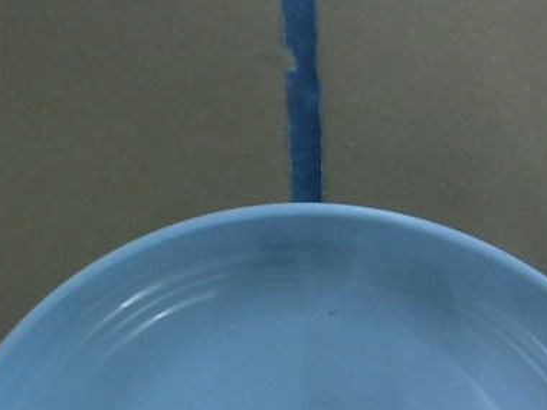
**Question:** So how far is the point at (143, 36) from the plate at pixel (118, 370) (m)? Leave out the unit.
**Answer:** 0.095

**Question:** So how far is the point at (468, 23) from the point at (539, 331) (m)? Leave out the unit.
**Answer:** 0.085

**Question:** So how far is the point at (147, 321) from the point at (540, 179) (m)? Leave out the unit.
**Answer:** 0.114

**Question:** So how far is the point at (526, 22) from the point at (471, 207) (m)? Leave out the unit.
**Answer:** 0.053

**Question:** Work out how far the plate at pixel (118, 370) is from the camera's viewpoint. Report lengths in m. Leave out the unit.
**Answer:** 0.179

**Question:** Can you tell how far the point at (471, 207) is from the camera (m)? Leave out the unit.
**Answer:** 0.189

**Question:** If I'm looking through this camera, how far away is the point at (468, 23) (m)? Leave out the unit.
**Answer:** 0.191

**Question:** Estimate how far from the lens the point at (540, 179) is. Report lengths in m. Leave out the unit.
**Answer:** 0.189

